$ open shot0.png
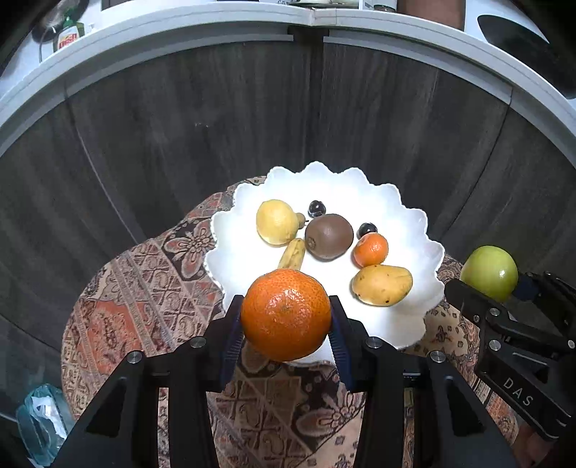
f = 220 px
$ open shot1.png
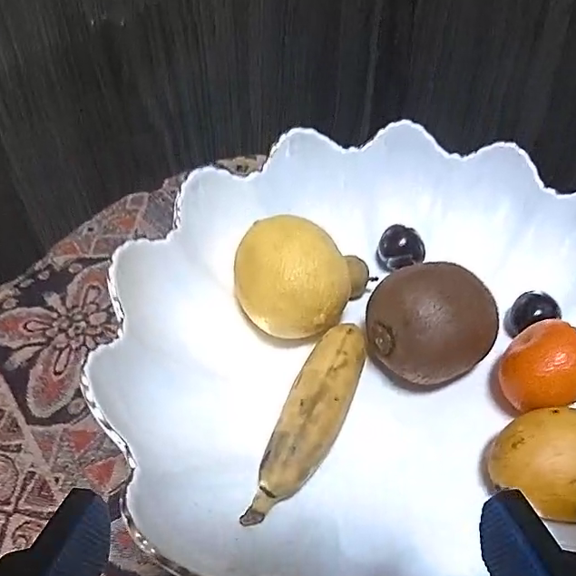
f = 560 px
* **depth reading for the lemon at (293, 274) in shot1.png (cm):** 25.1
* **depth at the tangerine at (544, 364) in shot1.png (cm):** 22.7
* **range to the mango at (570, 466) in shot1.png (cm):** 20.3
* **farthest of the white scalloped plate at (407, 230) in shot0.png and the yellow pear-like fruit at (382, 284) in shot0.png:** white scalloped plate
